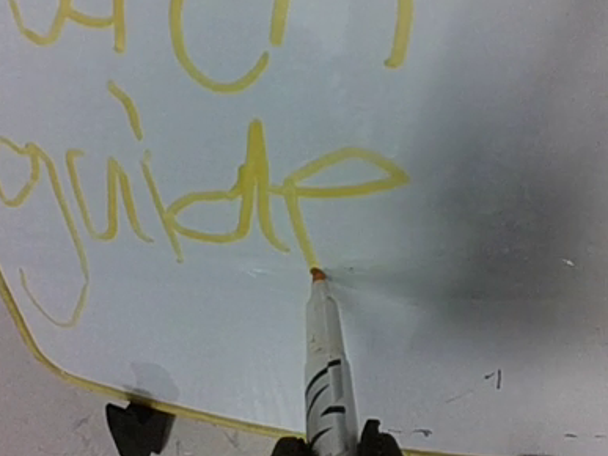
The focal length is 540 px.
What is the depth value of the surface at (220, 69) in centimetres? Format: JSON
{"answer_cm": 12.3}
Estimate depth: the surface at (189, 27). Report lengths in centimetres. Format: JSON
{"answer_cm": 11.8}
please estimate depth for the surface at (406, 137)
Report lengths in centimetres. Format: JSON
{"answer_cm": 12.3}
